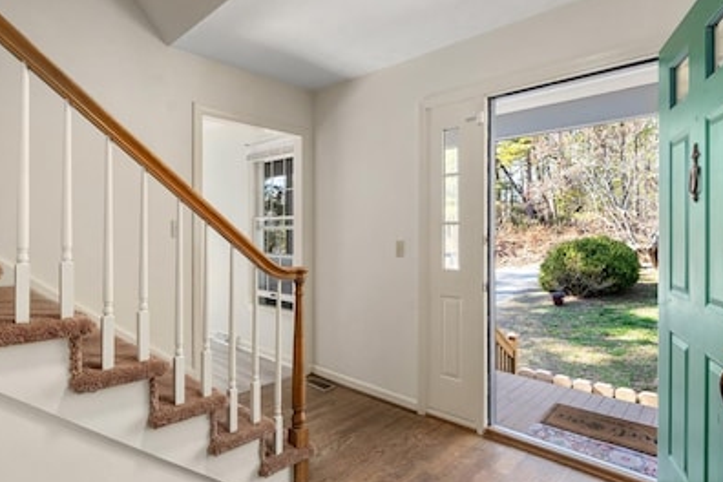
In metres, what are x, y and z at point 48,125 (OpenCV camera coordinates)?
(-1.75, -0.65, 2.32)

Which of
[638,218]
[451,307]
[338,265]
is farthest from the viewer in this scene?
[638,218]

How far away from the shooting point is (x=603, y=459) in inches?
92.6

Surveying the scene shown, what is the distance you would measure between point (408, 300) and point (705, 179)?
1911 mm

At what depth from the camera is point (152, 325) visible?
2706 mm

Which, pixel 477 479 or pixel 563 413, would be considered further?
pixel 563 413

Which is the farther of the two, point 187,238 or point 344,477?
point 187,238

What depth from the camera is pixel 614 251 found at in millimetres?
6043

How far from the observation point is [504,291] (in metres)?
6.60

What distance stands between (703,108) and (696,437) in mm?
1222

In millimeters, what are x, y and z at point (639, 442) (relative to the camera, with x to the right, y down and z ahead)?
(1754, 1267, 2559)

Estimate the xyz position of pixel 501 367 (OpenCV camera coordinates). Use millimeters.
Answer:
(1565, 1414, 4557)

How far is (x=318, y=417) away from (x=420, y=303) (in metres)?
1.06

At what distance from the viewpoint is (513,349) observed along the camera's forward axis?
4483 millimetres

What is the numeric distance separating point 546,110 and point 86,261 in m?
4.14

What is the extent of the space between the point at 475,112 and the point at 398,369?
1890 millimetres

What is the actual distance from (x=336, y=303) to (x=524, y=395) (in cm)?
175

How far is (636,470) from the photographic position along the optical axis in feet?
7.30

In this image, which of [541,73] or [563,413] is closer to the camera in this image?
[541,73]

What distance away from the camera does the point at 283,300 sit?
422 centimetres

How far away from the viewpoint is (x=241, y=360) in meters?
4.14

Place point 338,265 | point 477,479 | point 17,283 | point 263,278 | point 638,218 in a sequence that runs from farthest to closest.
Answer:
point 638,218
point 263,278
point 338,265
point 477,479
point 17,283

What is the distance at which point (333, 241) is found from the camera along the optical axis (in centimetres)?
356
